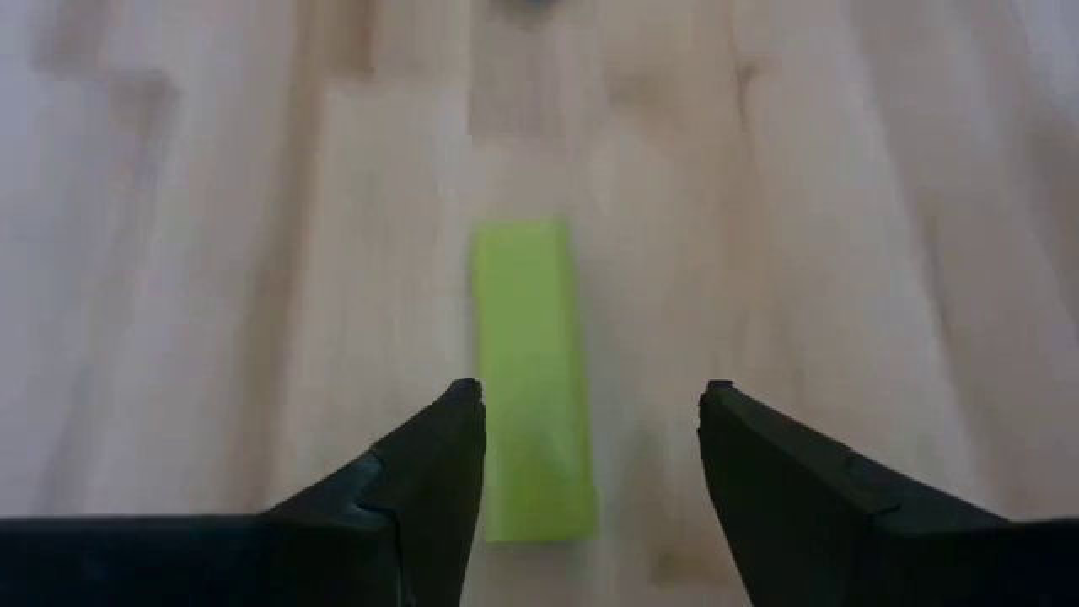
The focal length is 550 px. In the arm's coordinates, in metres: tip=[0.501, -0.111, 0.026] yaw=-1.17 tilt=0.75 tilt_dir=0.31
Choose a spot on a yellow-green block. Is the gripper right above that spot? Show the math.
Yellow-green block: pixel (535, 380)
Where the gripper would land: (582, 419)
Error right in the image ~ -0.010 m
Error up in the image ~ 0.009 m
Image right, in the arm's axes = (cos(yaw), sin(yaw)) = (cos(-1.17), sin(-1.17)) = (0.390, -0.921)
Image up, in the arm's axes = (-sin(yaw), cos(yaw)) = (0.921, 0.390)
Move = error right * image right + error up * image up = -0.010 * (0.390, -0.921) + 0.009 * (0.921, 0.390) = (0.004, 0.013) m
Target = tip + move = (0.501, -0.111) + (0.004, 0.013) = (0.505, -0.098) m
Distance to move = sqrt(0.004**2 + 0.013**2) = 0.014 m
Lined up (within 0.02 m)? 0.014 < 0.02, so yes
